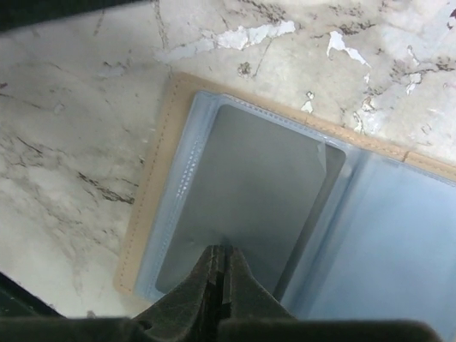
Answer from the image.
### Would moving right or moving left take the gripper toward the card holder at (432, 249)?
right

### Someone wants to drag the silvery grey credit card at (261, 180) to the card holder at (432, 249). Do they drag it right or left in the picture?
right

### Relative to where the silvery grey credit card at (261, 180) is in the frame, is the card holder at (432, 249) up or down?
down

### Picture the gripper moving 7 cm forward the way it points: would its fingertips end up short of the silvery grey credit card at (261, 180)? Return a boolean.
false

